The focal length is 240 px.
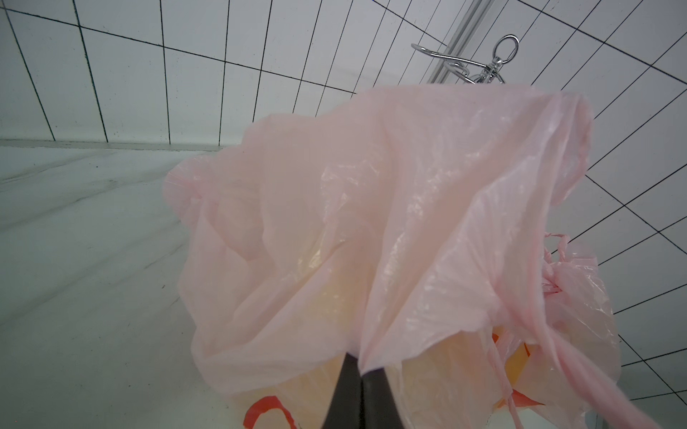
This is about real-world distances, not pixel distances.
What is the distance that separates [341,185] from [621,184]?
1.982 feet

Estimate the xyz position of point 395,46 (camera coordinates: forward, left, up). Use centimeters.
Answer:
(52.5, -8.6, 34.5)

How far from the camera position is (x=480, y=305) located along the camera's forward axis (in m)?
0.078

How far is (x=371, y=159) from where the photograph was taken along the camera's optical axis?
0.090 meters

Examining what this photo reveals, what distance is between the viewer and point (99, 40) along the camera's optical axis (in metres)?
0.306

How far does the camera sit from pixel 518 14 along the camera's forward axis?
519 millimetres

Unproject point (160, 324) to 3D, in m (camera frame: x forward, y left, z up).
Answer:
(0.241, 0.196, -0.102)

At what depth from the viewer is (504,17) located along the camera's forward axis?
0.539 metres

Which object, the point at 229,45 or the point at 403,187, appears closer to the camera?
the point at 403,187

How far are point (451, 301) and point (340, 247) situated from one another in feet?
0.130

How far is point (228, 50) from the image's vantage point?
38.2 centimetres

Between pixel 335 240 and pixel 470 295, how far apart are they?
0.157 ft

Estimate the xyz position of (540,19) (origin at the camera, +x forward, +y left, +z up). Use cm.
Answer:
(49.5, -37.9, 37.9)

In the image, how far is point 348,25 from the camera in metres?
0.445

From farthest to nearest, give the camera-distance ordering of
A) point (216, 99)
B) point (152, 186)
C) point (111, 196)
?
point (216, 99) → point (152, 186) → point (111, 196)

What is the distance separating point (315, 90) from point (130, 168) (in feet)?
1.119

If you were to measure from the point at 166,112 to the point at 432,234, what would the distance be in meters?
0.491

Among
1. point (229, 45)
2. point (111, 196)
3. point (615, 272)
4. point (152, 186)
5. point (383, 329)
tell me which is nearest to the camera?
point (383, 329)

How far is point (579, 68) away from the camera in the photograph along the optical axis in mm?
462

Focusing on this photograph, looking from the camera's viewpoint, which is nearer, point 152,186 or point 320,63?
point 152,186

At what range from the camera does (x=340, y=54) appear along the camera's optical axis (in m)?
0.477

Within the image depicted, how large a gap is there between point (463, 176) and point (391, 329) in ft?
0.171

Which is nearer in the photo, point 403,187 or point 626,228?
point 403,187
